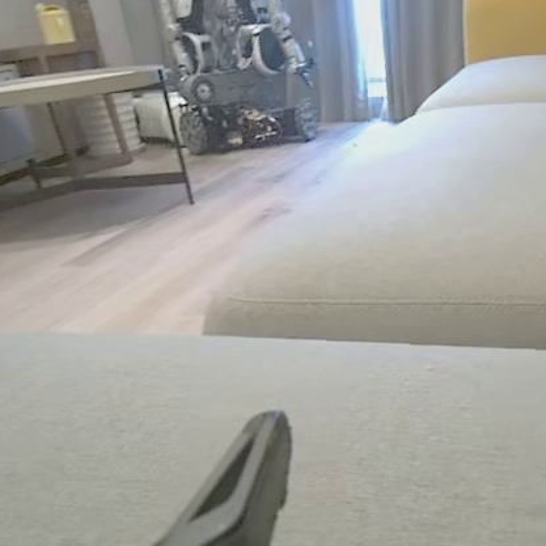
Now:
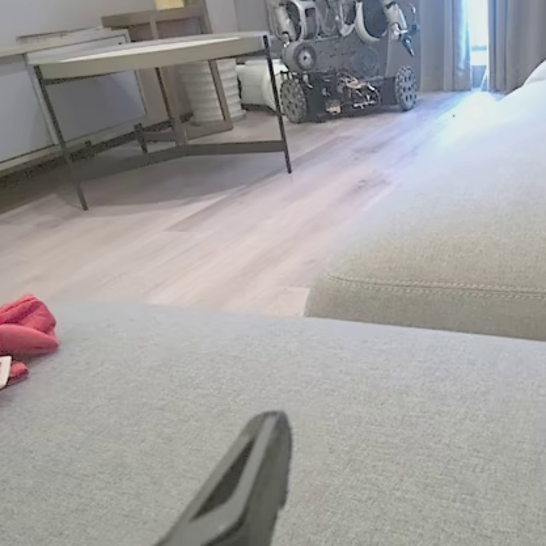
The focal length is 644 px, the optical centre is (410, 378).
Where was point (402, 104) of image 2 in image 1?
[304, 134]
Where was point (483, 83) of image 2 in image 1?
[383, 113]
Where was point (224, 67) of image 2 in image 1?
[120, 101]
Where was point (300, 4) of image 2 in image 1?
[196, 38]
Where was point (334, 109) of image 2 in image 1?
[236, 140]
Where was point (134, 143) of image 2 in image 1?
[27, 178]
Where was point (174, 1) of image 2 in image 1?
[65, 36]
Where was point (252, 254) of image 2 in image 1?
[155, 285]
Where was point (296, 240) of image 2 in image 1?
[200, 269]
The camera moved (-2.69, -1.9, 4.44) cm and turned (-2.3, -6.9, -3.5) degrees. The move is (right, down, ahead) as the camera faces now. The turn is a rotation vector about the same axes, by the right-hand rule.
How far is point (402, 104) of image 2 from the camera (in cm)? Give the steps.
In image 1: (304, 134)
Lens distortion: small
Corrected for the turn = (304, 134) rotated by (2.3, 6.9, 3.5) degrees = (397, 103)
Disparity in x = 397 - 402 = -5 px, too small to triangulate
Depth by eye ≈ 326.2 cm
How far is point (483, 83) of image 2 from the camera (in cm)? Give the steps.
In image 1: (383, 113)
Lens distortion: small
Corrected for the turn = (383, 113) rotated by (2.3, 6.9, 3.5) degrees = (478, 82)
Disparity in x = 478 - 483 = -5 px, too small to triangulate
Depth by eye ≈ 362.8 cm
